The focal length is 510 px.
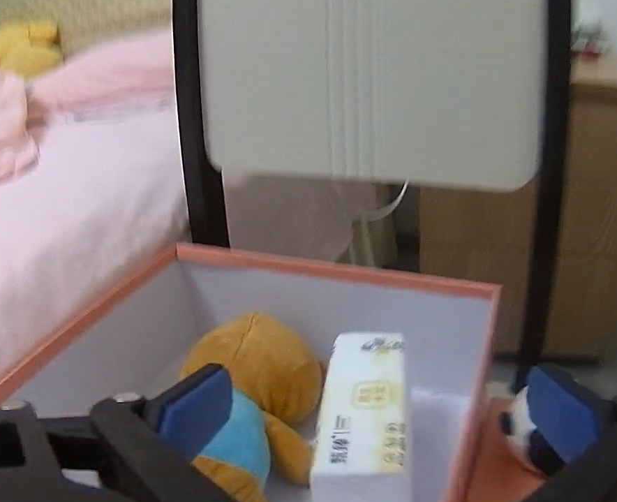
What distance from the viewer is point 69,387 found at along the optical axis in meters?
0.37

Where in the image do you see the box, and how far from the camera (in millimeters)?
[44, 355], 343 millimeters

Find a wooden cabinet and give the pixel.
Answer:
(567, 216)

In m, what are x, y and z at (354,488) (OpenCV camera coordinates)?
(0.023, 0.130, 0.264)

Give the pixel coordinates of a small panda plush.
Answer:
(522, 429)

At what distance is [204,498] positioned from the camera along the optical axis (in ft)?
0.21

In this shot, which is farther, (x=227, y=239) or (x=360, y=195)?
(x=360, y=195)

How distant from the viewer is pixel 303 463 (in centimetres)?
34.3

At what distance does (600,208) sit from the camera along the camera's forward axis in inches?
29.58

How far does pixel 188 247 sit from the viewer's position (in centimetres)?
47.2

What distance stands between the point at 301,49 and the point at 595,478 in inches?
15.15

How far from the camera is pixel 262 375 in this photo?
1.223 feet

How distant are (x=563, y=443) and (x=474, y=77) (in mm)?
300

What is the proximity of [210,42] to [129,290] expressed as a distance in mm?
222

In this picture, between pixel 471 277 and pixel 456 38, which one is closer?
pixel 456 38

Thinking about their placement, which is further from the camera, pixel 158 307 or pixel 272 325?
pixel 158 307

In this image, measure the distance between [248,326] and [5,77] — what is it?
0.81 meters

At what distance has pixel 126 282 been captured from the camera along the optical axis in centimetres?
42.0

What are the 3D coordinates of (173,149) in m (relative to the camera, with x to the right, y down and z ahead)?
(-0.151, -0.111, 0.558)

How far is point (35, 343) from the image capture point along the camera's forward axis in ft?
1.12
